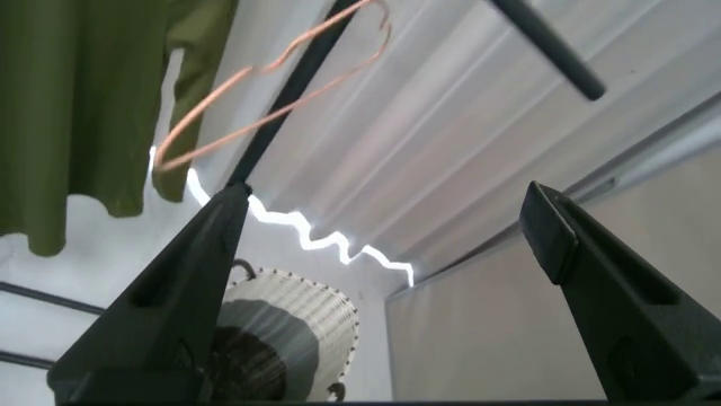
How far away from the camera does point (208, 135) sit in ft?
3.875

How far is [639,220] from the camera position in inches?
39.20

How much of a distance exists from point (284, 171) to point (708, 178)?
1222 mm

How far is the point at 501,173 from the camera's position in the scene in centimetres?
124.8

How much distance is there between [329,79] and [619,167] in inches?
38.01

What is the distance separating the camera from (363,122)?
1137 mm

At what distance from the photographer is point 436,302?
139.7 centimetres

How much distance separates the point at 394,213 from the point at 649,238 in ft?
2.591

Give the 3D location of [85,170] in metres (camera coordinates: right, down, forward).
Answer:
(-0.423, -0.047, 0.558)

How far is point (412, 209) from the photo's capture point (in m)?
1.395

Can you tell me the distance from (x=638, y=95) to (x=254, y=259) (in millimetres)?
1300

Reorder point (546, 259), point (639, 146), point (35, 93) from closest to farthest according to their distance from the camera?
point (546, 259) → point (35, 93) → point (639, 146)

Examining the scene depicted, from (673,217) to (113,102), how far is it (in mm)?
1254

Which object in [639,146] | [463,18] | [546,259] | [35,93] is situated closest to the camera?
[546,259]

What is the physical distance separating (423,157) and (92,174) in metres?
0.914

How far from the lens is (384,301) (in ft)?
5.103

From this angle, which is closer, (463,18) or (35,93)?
(35,93)

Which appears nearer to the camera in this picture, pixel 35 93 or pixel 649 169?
pixel 35 93

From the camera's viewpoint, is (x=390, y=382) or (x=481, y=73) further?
(x=390, y=382)

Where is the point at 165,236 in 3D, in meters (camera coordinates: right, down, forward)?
(-0.609, 0.111, 1.143)

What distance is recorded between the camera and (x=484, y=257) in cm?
133.1

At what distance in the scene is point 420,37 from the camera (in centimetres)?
94.3

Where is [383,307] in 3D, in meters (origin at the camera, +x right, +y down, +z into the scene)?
(0.111, 0.448, 1.536)
